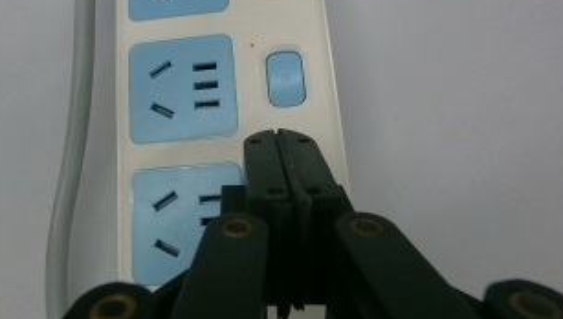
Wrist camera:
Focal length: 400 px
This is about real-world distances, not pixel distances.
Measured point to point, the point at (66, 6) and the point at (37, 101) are 44 millimetres apart.
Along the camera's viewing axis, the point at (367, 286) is 61 millimetres out.
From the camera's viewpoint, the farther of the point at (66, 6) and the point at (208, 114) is the point at (66, 6).
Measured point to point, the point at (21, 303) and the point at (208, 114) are 101 millimetres apart.
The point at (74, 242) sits 144 millimetres from the camera.
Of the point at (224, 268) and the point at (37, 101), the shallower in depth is the point at (224, 268).
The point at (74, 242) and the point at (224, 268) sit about 108 millimetres from each other.
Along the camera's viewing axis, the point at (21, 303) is 140 millimetres out.
